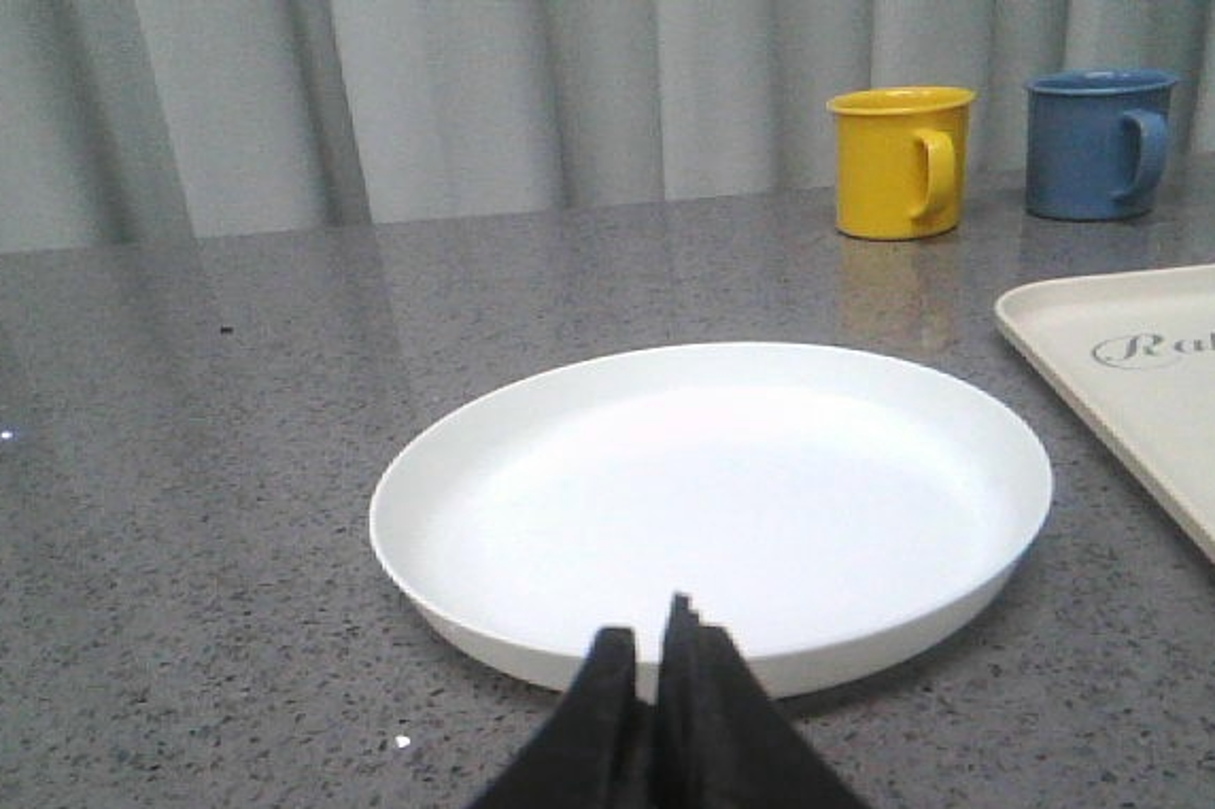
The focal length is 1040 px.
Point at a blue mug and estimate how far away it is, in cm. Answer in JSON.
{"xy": [1099, 143], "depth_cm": 53.9}
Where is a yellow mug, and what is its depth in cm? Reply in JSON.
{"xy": [903, 160], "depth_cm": 53.6}
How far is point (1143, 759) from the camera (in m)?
0.201
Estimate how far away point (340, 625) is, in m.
0.269
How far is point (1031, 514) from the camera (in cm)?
25.9
